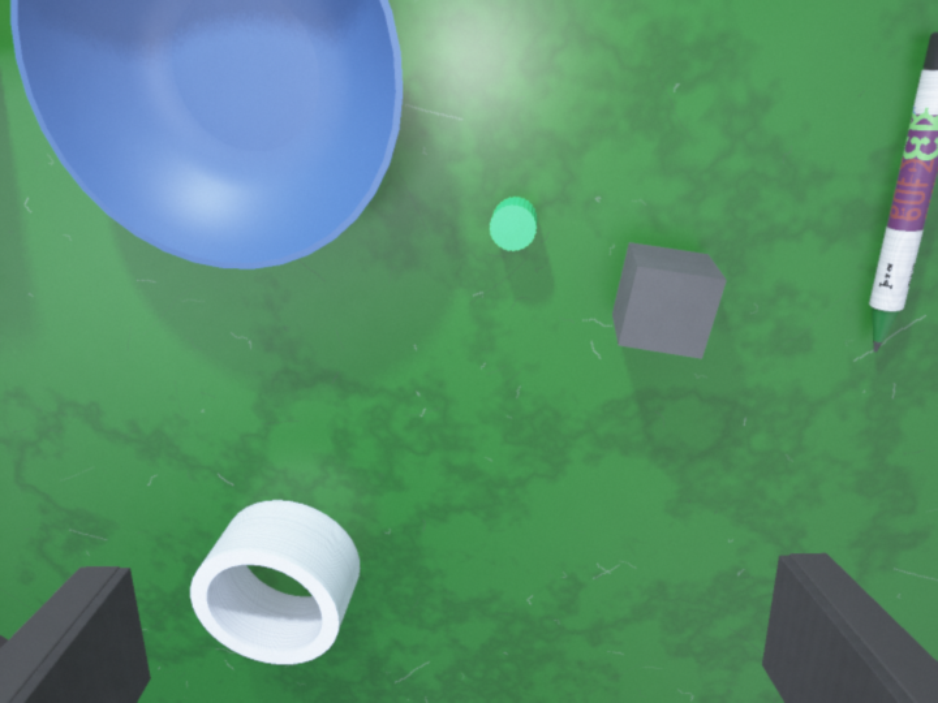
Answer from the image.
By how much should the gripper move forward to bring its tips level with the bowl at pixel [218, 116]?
Approx. 0.271 m.
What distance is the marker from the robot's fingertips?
Approx. 0.302 m.
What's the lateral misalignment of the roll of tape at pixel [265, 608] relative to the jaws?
0.134 m left.
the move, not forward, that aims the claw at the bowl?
0.118 m left, then 0.079 m up.
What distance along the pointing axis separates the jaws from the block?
Approx. 0.214 m.
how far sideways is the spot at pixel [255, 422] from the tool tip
0.125 m left.
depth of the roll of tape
Approx. 0.451 m.
